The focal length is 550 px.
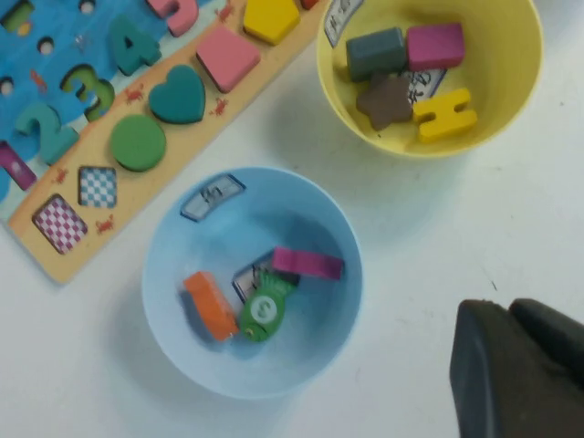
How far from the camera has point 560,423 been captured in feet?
0.222

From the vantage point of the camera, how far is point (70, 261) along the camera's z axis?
37.1 cm

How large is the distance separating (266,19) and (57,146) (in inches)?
6.47

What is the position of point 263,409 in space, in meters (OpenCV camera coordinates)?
(-0.019, 0.113, 0.340)

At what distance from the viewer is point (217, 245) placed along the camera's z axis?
35.3 centimetres

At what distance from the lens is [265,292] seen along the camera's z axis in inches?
13.07

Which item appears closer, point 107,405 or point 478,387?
point 478,387

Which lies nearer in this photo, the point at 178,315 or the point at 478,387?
the point at 478,387

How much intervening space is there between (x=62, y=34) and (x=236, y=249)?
0.657 ft

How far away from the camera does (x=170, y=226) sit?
32.3cm

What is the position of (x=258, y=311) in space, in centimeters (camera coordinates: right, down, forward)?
(-2.1, 5.2, 32.8)

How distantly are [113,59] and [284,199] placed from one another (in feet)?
0.537

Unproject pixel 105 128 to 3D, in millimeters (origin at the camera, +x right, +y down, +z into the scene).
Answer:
(-130, -66, 384)

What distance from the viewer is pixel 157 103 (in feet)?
1.237

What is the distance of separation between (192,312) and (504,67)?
23.7 cm

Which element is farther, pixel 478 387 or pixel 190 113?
pixel 190 113

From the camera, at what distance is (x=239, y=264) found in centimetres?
35.2

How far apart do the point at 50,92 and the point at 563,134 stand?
1.111ft

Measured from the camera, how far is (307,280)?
1.136 ft

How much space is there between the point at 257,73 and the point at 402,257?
0.158 metres

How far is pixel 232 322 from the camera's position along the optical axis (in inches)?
13.11
